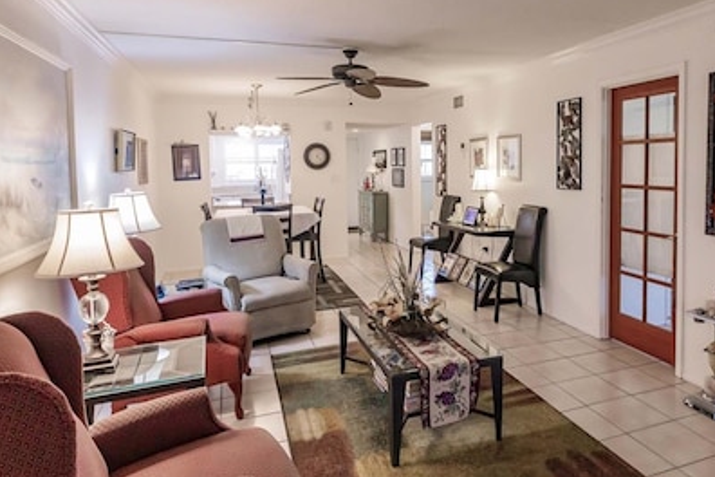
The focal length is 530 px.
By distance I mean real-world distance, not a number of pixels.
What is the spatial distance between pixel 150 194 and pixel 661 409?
580cm

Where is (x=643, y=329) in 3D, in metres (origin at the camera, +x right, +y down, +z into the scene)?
(2.13, 0.68, 3.71)

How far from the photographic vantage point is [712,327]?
3.03 m

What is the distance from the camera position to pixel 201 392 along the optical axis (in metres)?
2.15

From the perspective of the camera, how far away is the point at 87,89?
3.78 metres

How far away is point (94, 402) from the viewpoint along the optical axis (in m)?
2.33

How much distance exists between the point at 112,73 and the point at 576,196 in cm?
394

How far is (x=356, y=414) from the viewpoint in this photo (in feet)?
10.3

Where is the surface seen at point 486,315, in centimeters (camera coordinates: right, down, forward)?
(124, 72, 494)

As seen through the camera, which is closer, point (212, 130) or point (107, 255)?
point (107, 255)

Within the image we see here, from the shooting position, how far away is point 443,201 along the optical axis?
21.9 ft

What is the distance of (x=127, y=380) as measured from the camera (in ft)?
8.02

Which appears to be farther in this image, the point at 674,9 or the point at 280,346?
the point at 280,346

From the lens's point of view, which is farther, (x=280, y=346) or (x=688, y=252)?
(x=280, y=346)

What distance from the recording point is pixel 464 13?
3085 millimetres

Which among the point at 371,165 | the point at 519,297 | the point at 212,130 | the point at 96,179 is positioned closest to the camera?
the point at 96,179

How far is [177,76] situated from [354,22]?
9.89 feet

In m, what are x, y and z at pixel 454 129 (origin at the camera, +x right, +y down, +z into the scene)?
(1.24, -1.39, 6.47)

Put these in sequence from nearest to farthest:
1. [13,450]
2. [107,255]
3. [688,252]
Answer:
[13,450], [107,255], [688,252]

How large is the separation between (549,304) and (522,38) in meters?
2.41

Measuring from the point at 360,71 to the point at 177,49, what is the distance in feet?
5.06

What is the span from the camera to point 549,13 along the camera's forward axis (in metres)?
3.02

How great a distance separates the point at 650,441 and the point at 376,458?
1.40m
